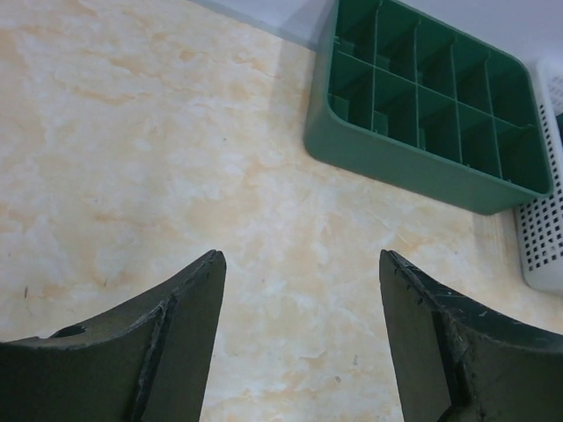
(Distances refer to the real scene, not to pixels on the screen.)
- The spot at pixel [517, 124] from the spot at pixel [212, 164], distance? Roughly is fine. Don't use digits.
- four hundred eight millimetres
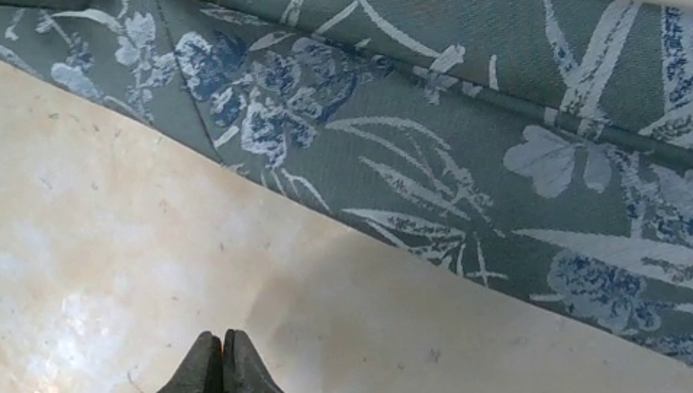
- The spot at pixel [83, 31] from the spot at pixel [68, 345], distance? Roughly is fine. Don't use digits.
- ninety-six millimetres
